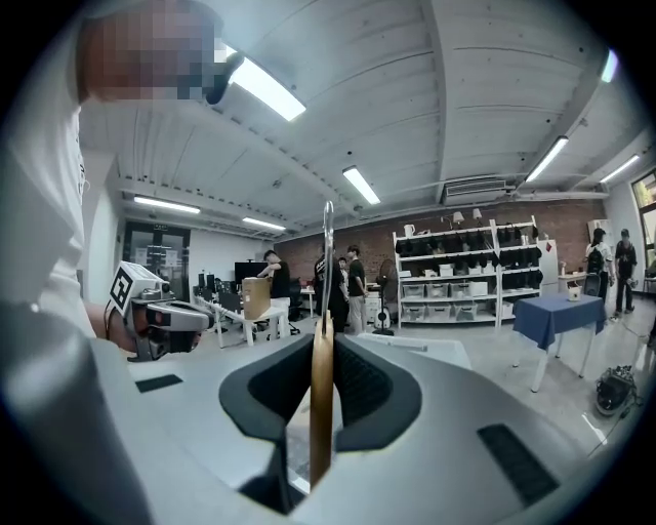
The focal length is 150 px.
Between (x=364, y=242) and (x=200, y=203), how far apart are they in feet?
13.167

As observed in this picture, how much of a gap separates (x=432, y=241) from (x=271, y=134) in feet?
10.731

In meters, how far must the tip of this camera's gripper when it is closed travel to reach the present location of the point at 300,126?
2.123

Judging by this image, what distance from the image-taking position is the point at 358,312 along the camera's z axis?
2.518 meters

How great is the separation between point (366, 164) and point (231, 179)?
2324 millimetres

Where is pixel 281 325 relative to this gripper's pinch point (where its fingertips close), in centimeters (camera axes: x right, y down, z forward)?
(-67.1, 89.3, 196.5)

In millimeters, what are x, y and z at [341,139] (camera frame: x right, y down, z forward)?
(171, -1556, 1717)

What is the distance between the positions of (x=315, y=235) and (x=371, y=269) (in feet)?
7.011

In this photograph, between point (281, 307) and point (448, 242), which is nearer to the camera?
point (281, 307)

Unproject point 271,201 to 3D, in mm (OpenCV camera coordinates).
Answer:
(-1332, -1347, 3342)

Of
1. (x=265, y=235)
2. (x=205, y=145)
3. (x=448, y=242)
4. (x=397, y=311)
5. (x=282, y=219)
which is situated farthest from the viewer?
(x=265, y=235)

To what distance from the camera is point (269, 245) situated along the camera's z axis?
5479mm

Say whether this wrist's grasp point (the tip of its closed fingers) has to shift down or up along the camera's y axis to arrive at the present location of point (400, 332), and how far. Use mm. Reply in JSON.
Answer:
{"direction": "down", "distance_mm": 1369}

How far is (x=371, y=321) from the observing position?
10.682 feet

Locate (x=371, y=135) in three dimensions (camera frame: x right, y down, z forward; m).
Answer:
(0.547, -1.582, 1.632)

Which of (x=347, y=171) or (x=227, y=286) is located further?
(x=227, y=286)

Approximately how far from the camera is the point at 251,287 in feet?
5.165

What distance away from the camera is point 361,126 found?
149.1cm

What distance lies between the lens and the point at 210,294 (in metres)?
2.432

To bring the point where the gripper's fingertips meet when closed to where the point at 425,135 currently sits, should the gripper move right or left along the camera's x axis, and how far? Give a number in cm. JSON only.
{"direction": "right", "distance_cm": 128.6}

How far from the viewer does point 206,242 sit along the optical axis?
4082 millimetres

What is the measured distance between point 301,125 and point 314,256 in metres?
3.774

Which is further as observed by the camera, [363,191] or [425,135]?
[363,191]

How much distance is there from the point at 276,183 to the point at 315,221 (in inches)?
92.33

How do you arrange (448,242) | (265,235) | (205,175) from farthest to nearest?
(265,235) > (448,242) > (205,175)

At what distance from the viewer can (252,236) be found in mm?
5061

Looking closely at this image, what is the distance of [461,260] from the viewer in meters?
2.454
